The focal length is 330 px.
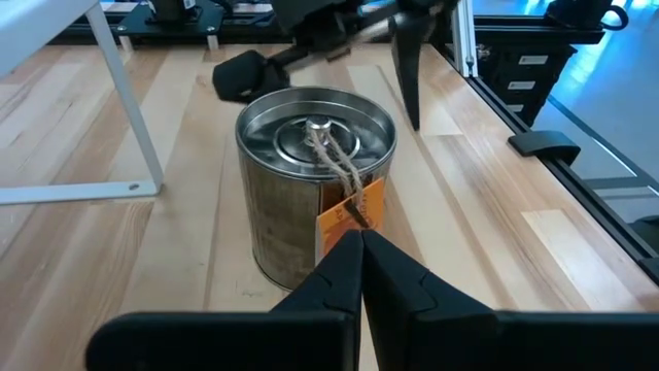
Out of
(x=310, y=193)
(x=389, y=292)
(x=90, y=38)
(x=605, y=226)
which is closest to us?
(x=389, y=292)

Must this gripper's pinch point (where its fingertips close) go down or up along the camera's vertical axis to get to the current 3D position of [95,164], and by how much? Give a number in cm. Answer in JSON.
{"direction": "up", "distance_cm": 4.1}

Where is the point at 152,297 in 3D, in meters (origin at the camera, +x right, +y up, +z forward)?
(-0.106, -0.063, 0.196)

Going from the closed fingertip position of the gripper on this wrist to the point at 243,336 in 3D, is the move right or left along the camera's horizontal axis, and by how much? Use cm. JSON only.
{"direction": "left", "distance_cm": 2.0}

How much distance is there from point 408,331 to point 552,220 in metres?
0.247

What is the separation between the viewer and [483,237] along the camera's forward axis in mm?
238

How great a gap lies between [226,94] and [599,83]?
3113 mm

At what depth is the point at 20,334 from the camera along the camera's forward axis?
0.176 m

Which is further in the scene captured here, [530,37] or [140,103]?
[530,37]

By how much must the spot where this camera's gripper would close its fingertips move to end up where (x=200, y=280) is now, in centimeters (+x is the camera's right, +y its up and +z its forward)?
(-9.1, -3.7, 9.5)

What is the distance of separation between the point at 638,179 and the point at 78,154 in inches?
87.74

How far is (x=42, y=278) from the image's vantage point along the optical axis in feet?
0.659

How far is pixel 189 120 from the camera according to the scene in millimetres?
336

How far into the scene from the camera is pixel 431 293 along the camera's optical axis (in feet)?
0.212

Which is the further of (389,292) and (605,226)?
(605,226)

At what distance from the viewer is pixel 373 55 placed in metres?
0.479

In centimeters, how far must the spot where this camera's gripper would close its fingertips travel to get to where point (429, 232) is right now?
14.4

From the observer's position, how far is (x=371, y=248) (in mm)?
89

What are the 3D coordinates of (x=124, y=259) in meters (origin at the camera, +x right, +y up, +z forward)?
(-0.134, -0.045, 0.214)

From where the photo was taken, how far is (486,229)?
9.62 inches

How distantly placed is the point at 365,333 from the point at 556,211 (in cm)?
18.5

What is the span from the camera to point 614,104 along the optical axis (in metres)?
2.239

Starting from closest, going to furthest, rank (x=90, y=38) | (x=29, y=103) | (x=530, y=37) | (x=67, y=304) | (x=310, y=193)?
1. (x=310, y=193)
2. (x=67, y=304)
3. (x=29, y=103)
4. (x=90, y=38)
5. (x=530, y=37)

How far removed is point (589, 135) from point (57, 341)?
2489mm

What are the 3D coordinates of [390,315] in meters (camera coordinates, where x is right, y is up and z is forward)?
(0.013, -0.027, 0.071)

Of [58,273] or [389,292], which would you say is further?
[58,273]

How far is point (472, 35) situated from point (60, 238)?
48.8 centimetres
